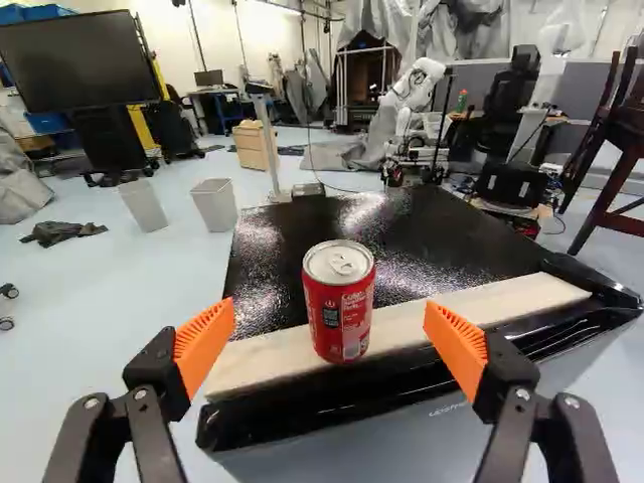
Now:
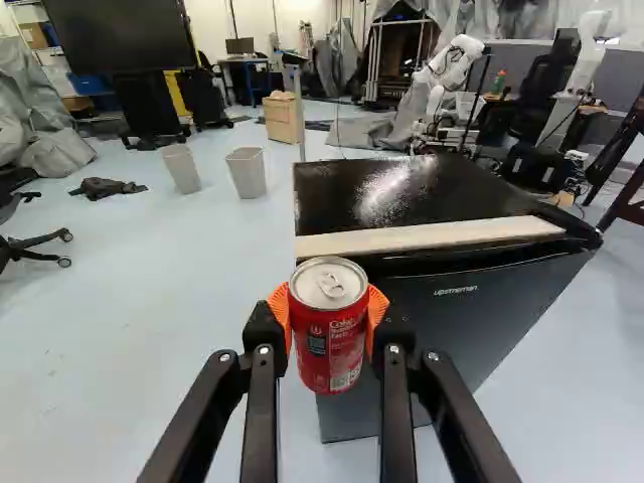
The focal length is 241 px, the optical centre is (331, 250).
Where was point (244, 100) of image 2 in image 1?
[216, 129]
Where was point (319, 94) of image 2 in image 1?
[291, 120]
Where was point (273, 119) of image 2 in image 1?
[244, 147]
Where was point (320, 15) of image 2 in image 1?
[287, 47]
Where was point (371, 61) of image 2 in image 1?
[339, 88]
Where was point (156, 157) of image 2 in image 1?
[117, 195]
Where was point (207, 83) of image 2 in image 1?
[176, 115]
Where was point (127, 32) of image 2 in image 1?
[84, 69]
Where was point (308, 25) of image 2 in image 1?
[276, 57]
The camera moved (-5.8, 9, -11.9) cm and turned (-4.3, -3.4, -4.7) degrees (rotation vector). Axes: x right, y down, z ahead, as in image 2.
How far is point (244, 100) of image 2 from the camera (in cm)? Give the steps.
Match in image 1: (216, 129)
Lens distortion: small
Corrected for the turn = (216, 129) rotated by (4.3, 3.4, 4.7) degrees = (240, 100)
Shift in x = 240 - 244 = -4 px, too small to triangulate
Depth by eye ~ 650.5 cm
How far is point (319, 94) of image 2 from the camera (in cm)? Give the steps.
Match in image 1: (291, 120)
Lens distortion: small
Corrected for the turn = (291, 120) rotated by (4.3, 3.4, 4.7) degrees = (316, 94)
Shift in x = 316 - 319 = -3 px, too small to triangulate
Depth by eye ~ 721.6 cm
